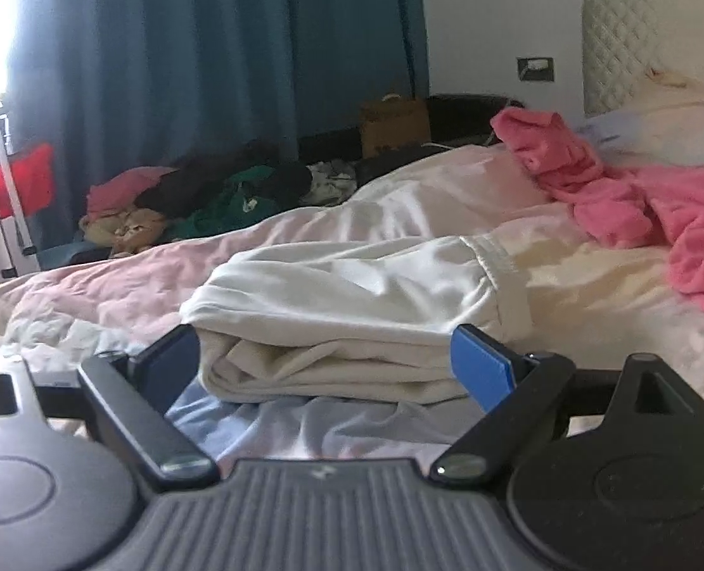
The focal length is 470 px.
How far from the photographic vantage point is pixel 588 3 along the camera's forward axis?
1030mm

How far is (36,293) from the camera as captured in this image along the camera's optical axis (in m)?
0.613

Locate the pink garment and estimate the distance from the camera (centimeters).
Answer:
(697, 232), 52.8 centimeters

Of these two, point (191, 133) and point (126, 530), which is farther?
point (191, 133)

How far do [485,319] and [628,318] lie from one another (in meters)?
0.220

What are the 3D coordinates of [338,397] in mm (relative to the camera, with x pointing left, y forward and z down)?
(12, 443, 108)

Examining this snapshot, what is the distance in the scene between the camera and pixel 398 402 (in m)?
0.428

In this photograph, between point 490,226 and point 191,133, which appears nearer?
point 490,226

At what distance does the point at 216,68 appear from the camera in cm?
163.8

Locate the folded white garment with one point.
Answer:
[349,308]

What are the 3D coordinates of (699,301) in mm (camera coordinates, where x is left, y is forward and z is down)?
(-443, 481, 37)

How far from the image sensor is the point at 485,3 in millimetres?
1520

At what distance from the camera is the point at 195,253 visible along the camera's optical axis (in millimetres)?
740

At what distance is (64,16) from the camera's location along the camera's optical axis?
4.355 ft

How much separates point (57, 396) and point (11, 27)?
198.0 cm

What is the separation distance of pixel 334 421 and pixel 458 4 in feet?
6.001

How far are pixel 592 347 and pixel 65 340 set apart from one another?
2.128 feet

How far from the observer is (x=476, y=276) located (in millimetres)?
473

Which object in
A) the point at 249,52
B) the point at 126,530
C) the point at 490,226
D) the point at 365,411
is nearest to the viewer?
the point at 126,530
